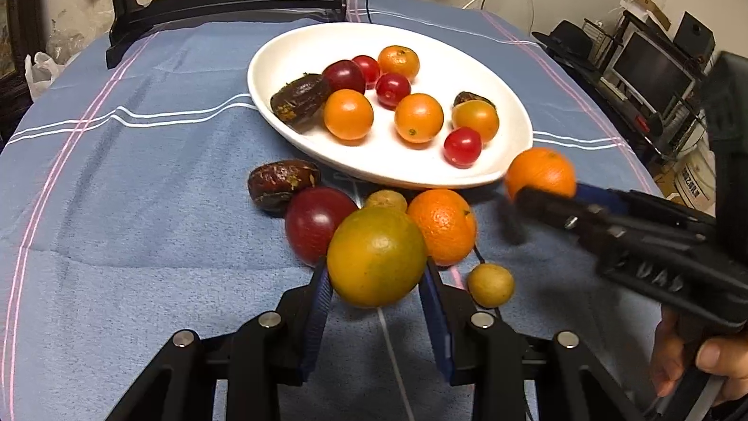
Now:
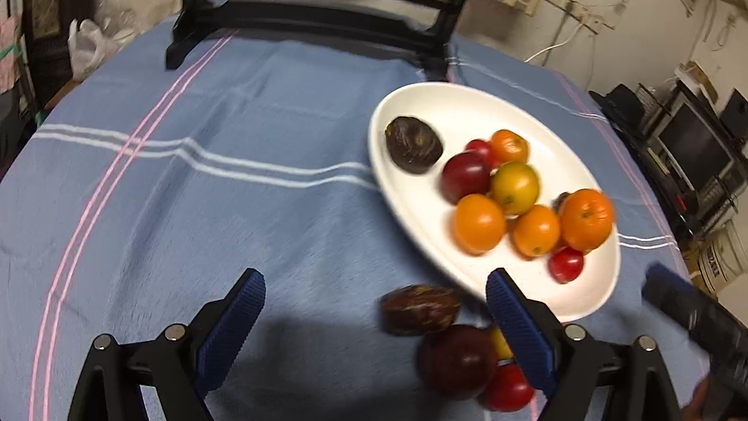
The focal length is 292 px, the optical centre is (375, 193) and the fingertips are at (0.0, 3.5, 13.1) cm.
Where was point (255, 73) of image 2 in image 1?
[176, 52]
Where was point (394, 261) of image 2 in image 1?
[271, 157]
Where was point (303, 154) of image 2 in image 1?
[208, 99]
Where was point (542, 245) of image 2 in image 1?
[419, 127]
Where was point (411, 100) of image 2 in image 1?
[299, 40]
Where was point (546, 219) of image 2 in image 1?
[422, 104]
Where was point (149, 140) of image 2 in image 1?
[94, 118]
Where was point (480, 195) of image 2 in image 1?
[347, 90]
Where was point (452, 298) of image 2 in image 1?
[301, 164]
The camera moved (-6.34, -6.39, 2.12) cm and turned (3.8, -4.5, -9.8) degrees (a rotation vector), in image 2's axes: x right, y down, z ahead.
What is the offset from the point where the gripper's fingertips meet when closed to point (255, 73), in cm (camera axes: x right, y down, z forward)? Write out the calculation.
Match in image 1: (176, 52)
Lens distortion: too large to triangulate
Estimated depth ~ 27.8 cm
Right of the camera ~ -12.9 cm
Down from the camera ~ -13.0 cm
Offset = (right, down, depth) - fingertips = (-12.9, -13.0, 27.8) - (0.0, 3.5, 13.1) = (-12.9, -16.5, 14.7) cm
Between the fingers? no
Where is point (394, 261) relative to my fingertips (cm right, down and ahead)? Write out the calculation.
Match in image 1: (271, 157)
Lens distortion: small
Corrected for the turn = (271, 157) rotated by (-3.8, 4.5, 9.8) degrees = (302, 162)
Shift in y = 162 - 261 = -99 px
Pixels from centre = 162 - 193 = -31 px
Depth = (focal length * move down - pixels from centre * move ahead) / shift = (292 * (-6.39) - (-31) * 2.12) / (-99) = (-1865.88 - (-65.72)) / (-99) = -1800.16 / (-99) = 18.2 cm
Right of the camera ~ 1.2 cm
Down from the camera ~ 4.4 cm
Offset = (right, down, depth) - fingertips = (1.2, 4.4, 18.2) - (0.0, 3.5, 13.1) = (1.2, 0.9, 5.1) cm
Between the fingers? no
